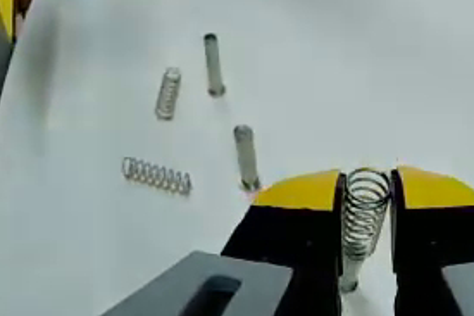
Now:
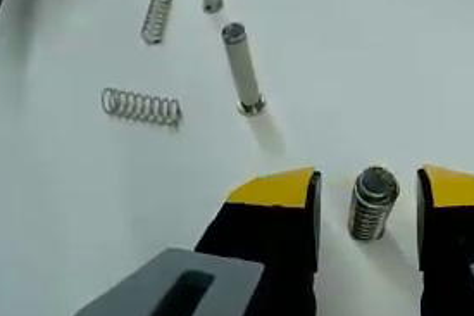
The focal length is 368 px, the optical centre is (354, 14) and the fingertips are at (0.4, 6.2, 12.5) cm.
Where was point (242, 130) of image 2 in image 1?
[241, 202]
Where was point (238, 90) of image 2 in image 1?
[240, 169]
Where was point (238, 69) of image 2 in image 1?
[243, 155]
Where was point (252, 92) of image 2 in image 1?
[251, 173]
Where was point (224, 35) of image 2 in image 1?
[235, 135]
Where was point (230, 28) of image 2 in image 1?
[240, 128]
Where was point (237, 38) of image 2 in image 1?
[245, 136]
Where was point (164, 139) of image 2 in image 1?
[175, 204]
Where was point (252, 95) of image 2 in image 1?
[251, 175]
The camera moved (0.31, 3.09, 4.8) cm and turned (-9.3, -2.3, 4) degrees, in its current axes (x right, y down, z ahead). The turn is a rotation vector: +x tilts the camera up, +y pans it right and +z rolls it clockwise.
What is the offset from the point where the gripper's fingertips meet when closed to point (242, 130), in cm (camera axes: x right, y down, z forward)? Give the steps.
In image 1: (241, 202)
Lens distortion: too large to triangulate
Estimated depth ≈ 18.8 cm
Right of the camera ≈ -6.2 cm
Down from the camera ≈ 6.4 cm
From the fingertips = (right, down, depth) - fingertips = (-6.2, 6.4, 18.8) - (0.4, 6.2, 12.5) = (-6.6, 0.2, 6.3) cm
Is that point where the fingertips would close? no
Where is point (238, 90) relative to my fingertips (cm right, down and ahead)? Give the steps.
In image 1: (240, 169)
Lens distortion: too large to triangulate
Estimated depth ≈ 18.9 cm
Right of the camera ≈ -6.3 cm
Down from the camera ≈ 4.1 cm
From the fingertips = (right, down, depth) - fingertips = (-6.3, 4.1, 18.9) - (0.4, 6.2, 12.5) = (-6.7, -2.1, 6.4) cm
Is that point where the fingertips would close? no
